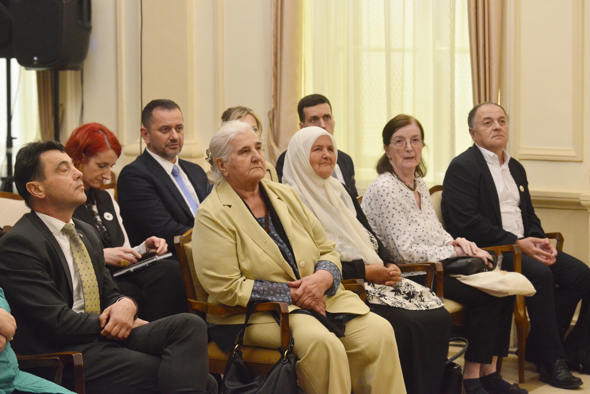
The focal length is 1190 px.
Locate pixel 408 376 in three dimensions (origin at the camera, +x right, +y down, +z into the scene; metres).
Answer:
(0.50, 0.78, 5.21)

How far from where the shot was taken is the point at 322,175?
5.84 meters

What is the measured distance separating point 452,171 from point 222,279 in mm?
3047

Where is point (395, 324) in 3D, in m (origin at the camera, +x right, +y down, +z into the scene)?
(0.45, 0.57, 5.30)

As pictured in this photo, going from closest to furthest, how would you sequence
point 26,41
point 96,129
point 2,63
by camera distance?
point 96,129, point 26,41, point 2,63

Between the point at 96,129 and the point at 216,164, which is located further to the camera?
the point at 96,129

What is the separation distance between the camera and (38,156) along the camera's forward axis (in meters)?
4.23

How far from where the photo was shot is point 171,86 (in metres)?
8.98

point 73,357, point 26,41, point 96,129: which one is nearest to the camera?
point 73,357

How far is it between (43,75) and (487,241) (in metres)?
4.14

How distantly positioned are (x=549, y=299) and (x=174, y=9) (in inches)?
149

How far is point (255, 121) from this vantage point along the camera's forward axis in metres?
7.46

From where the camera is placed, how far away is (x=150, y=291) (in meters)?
5.53

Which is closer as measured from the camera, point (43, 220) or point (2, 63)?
point (43, 220)

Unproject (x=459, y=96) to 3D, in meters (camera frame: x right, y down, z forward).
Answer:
(1.20, -0.74, 8.74)

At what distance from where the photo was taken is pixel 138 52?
360 inches

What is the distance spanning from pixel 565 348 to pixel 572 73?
1.98 m

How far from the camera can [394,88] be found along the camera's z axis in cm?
893

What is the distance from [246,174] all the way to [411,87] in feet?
13.5

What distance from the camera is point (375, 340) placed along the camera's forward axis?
4676 millimetres

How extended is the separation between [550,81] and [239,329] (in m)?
4.23

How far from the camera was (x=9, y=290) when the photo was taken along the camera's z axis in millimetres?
3896

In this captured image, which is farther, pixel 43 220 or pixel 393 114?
pixel 393 114
